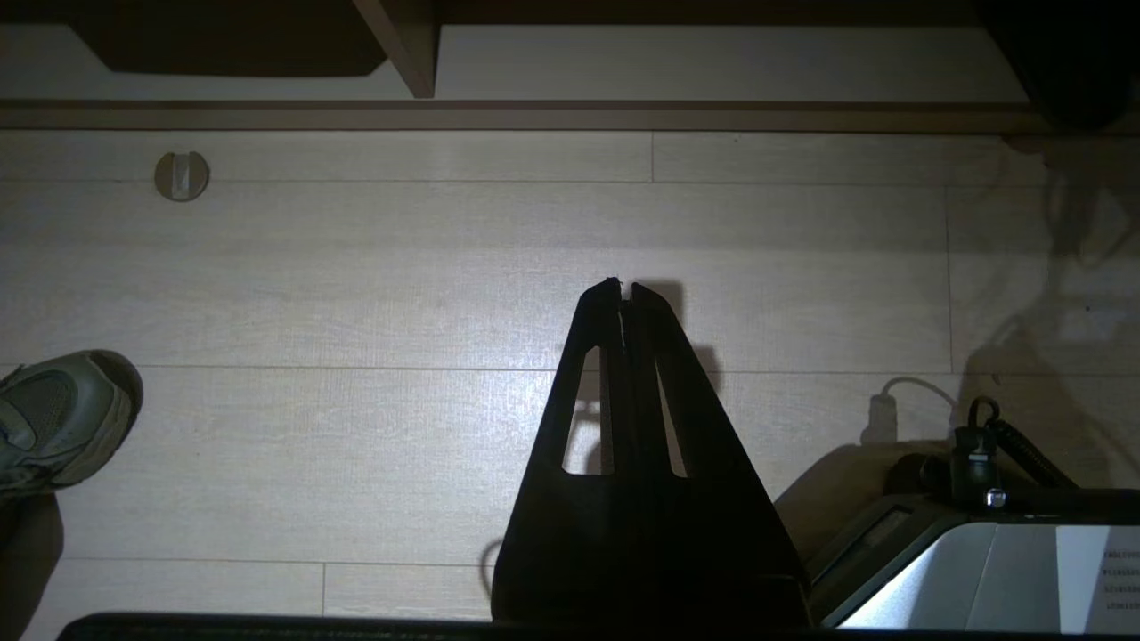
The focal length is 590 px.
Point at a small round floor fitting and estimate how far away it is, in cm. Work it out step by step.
Position in the image: (182, 176)
Endpoints: (153, 176), (210, 176)
Span in pixels = 210 - 153 = 57 px
Real span ≈ 5.9 cm
Depth = focal length * real span / span in pixels = 590 * 5.9 / 57 = 61.1 cm
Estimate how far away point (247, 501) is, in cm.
59.2
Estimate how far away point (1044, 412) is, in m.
0.60
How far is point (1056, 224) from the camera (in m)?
0.61
